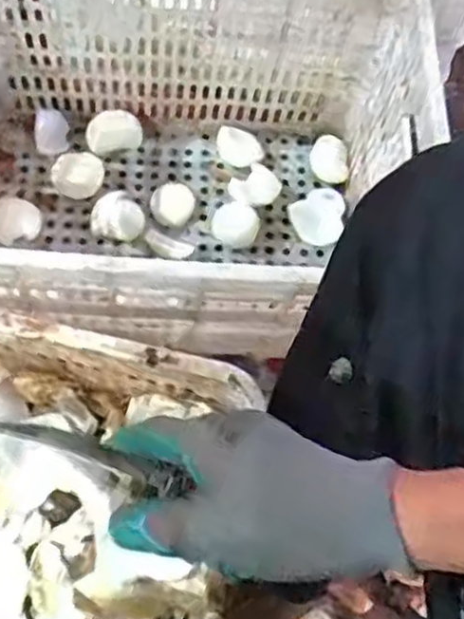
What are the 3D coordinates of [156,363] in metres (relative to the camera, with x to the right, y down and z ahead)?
(-0.061, 0.043, 0.590)

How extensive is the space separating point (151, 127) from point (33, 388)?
19.08 inches

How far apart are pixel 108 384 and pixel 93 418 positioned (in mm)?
34

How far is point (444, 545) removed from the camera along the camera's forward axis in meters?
0.380

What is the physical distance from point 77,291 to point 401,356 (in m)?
0.334

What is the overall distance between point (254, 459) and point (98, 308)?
35.3cm

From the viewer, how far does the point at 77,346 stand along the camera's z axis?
0.593 metres

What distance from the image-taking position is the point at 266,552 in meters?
0.388

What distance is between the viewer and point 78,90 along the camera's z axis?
933mm

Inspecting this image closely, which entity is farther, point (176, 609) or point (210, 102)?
point (210, 102)

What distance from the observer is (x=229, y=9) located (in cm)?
83.3

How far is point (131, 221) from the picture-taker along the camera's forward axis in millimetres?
924

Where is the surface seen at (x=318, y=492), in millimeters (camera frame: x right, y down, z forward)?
(44, 95, 391)

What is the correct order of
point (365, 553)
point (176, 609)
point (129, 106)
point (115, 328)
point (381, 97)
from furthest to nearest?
point (129, 106) → point (381, 97) → point (115, 328) → point (176, 609) → point (365, 553)

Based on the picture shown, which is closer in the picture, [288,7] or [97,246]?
[288,7]

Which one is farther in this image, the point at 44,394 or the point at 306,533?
the point at 44,394

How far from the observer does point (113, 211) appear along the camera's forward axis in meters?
0.924

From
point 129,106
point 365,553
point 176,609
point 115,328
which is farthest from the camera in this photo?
point 129,106

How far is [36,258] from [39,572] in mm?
251

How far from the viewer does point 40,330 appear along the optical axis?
0.590 m

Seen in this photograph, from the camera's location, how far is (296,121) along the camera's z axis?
100.9 cm

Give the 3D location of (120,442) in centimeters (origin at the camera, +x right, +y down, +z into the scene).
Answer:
(-6.8, 8.1, 45.1)

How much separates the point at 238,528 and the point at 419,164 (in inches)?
9.17
